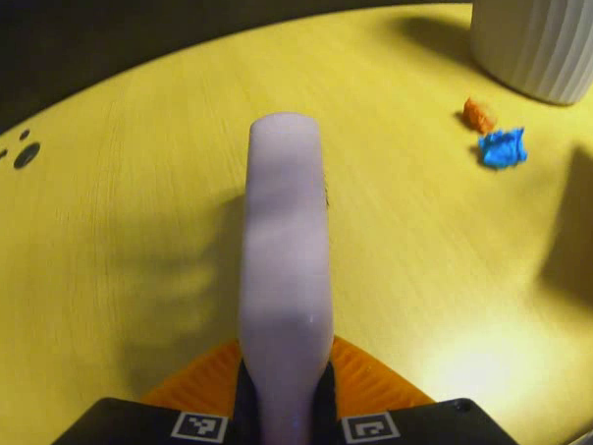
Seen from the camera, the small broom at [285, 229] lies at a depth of 12 cm.
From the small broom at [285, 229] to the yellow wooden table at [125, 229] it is 17 cm.
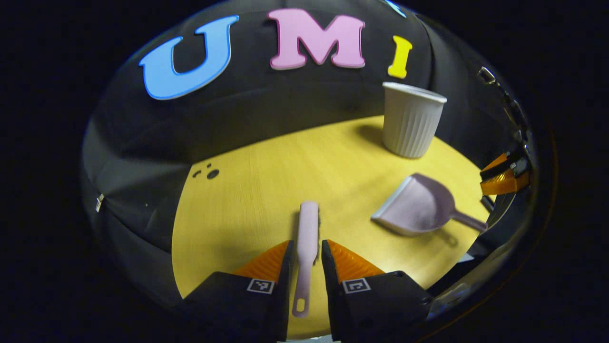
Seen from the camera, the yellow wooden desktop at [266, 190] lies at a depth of 39 cm.
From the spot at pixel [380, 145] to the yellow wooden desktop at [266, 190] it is 42 cm.
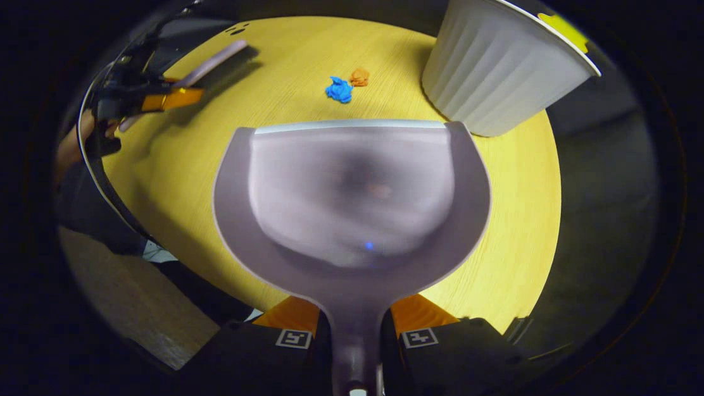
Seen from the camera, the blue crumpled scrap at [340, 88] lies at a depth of 25 cm.
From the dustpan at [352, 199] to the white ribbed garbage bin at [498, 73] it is 22 cm.
